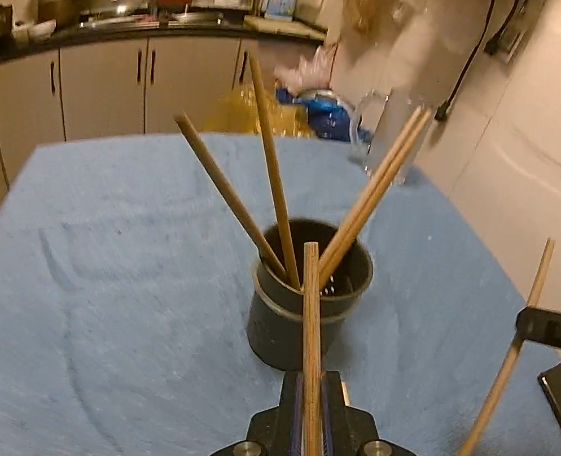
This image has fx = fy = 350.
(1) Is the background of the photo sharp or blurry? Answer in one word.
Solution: Blurry
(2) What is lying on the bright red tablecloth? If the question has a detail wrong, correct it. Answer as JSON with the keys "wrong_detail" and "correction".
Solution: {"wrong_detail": "bright red tablecloth", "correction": "The table surface is blue, not red."}
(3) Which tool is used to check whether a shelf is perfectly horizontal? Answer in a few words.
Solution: A spirit level
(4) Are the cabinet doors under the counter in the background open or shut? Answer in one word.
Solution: Shut
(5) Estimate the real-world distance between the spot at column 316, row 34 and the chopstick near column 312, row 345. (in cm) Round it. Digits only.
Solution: 148
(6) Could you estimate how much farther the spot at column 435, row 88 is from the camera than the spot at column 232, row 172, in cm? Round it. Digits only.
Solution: 26
